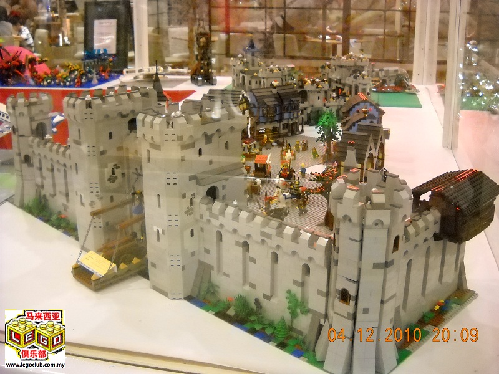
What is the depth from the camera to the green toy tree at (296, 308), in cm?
93.6
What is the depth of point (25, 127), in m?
1.509
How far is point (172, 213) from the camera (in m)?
1.051
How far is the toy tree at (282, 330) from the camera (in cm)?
94.7
